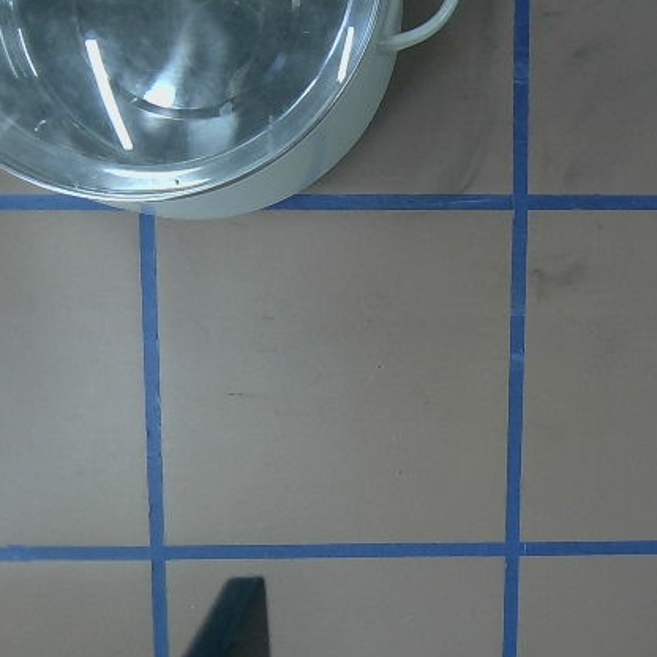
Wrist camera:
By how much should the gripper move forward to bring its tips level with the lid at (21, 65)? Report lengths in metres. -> Roughly 0.231 m ahead of the tips.
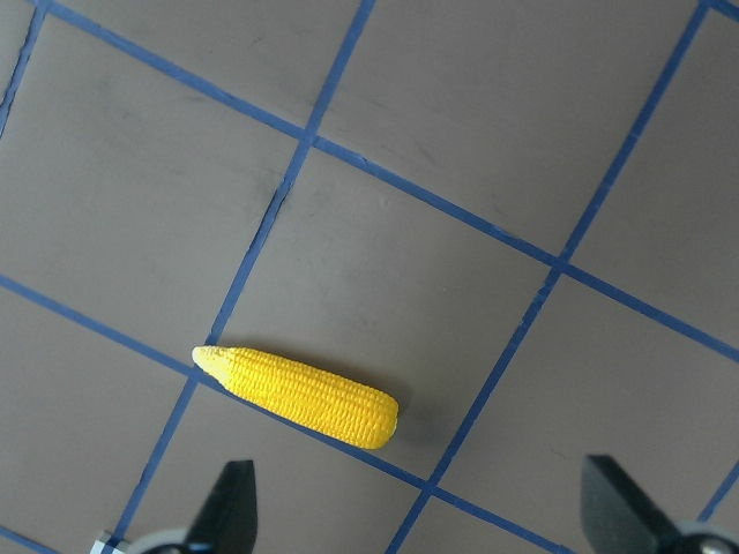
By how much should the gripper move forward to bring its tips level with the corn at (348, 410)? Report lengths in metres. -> Roughly 0.275 m ahead of the tips.
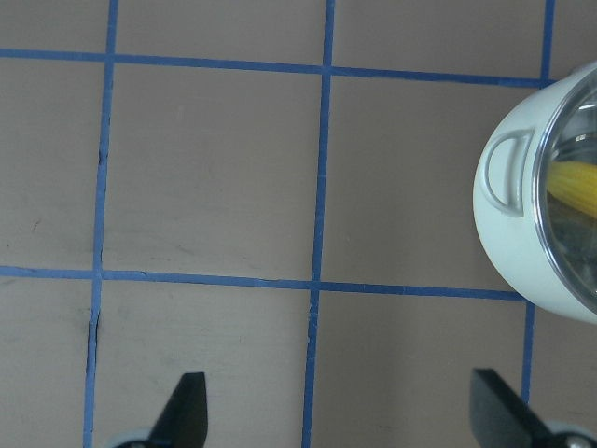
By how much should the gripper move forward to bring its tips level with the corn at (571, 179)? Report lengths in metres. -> Roughly 0.246 m ahead of the tips.
